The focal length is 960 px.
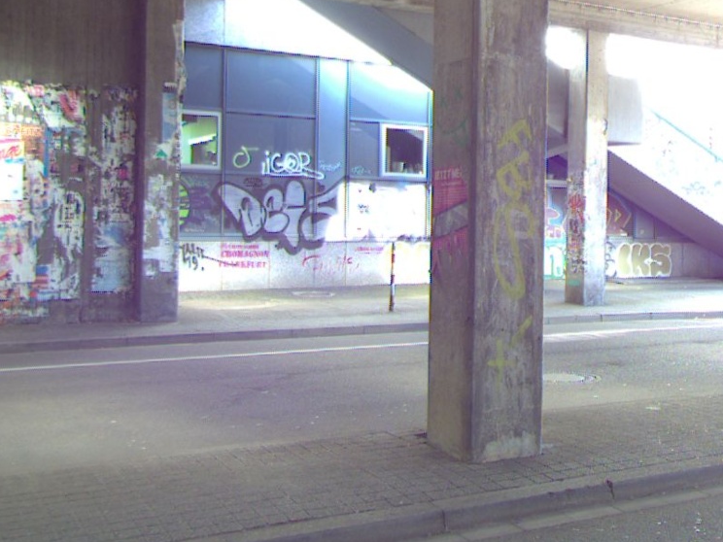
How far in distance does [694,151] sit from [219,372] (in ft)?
43.5

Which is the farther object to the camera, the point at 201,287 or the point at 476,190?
the point at 201,287

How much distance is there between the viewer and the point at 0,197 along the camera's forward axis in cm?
1210

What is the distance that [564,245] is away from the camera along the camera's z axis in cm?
1587

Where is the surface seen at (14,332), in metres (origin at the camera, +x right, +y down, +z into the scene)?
(-3.80, 0.63, 11.19)

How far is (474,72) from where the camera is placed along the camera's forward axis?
511 centimetres

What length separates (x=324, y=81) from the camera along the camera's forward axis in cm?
1744

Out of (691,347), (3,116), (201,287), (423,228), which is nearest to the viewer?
(423,228)

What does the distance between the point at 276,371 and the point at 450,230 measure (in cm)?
391

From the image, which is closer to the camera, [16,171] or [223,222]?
[16,171]

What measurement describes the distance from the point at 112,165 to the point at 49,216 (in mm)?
968

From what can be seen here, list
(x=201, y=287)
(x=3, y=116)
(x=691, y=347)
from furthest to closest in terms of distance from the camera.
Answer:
(x=201, y=287) → (x=3, y=116) → (x=691, y=347)

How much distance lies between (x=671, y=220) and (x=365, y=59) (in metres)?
7.88

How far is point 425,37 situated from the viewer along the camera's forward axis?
5442 millimetres

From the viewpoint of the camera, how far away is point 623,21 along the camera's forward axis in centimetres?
1575

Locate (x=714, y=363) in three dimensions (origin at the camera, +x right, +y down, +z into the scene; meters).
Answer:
(3.45, 0.88, 9.09)

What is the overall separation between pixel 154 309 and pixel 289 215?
4992mm

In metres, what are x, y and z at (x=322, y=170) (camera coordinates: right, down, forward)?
(-0.69, -1.77, 17.55)

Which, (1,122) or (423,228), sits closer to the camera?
(423,228)

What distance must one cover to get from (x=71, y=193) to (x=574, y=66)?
8152 mm

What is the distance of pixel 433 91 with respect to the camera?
5.48m

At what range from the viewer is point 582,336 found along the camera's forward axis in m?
11.3

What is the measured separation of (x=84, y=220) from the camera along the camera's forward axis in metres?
12.5
